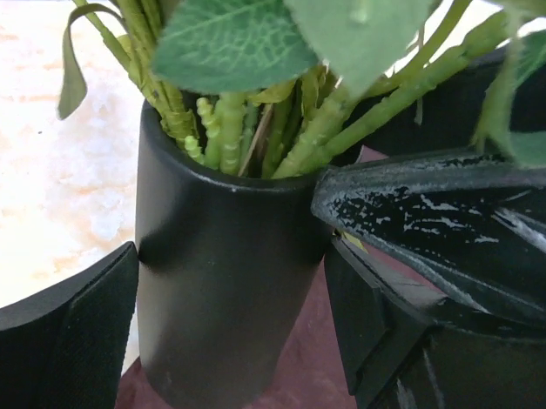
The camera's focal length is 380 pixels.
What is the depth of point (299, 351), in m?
0.28
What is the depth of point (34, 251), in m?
0.31
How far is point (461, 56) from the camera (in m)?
0.09
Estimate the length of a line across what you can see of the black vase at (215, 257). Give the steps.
True span ≈ 6.3 cm
Opposite edges: (140, 255), (320, 261)
Span in pixels = √((320 − 140)² + (261 − 255)²) = 180 px
